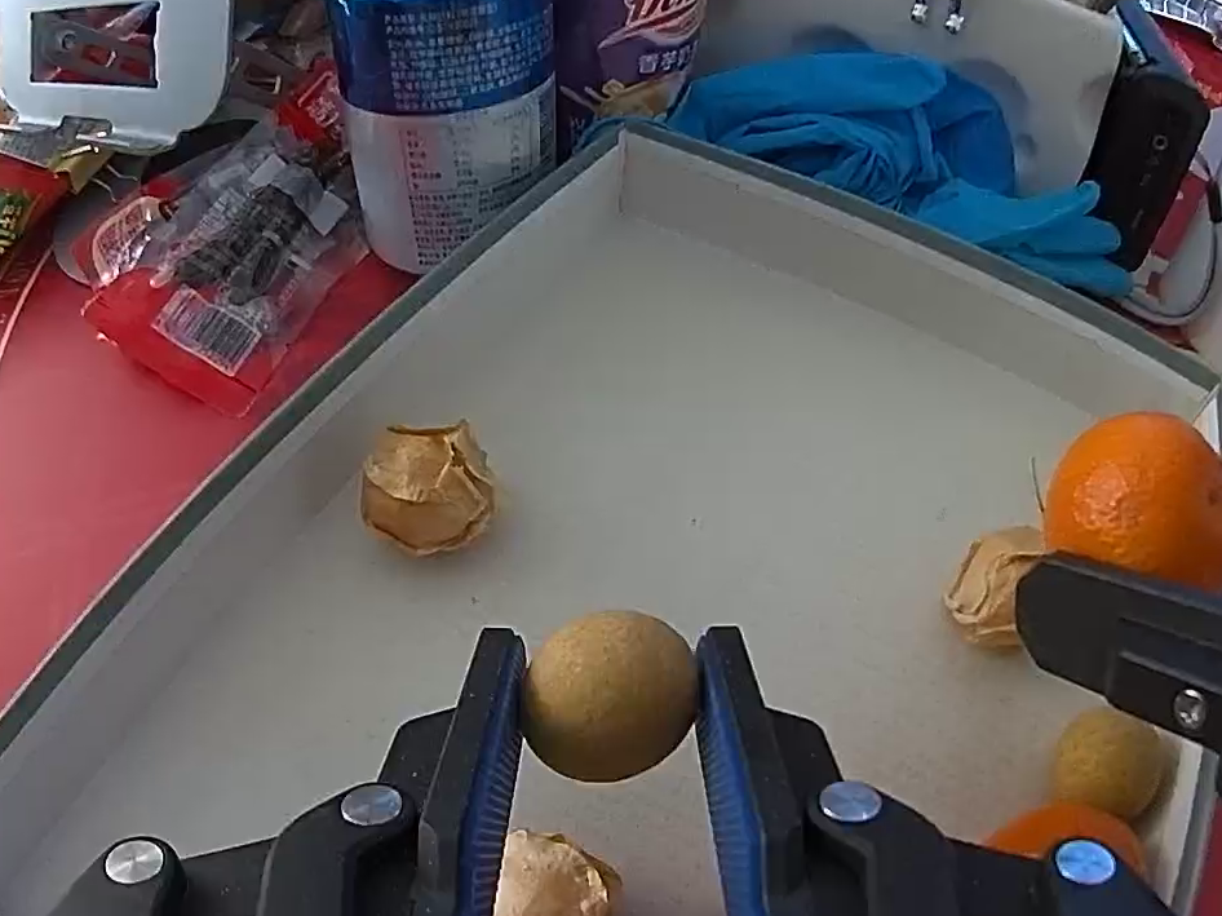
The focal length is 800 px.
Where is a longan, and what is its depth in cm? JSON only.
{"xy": [609, 694], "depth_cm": 10.2}
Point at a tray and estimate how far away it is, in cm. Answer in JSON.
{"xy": [884, 246], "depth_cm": 20.9}
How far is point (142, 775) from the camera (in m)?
0.13
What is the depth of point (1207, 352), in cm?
22.8
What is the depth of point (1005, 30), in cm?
20.7
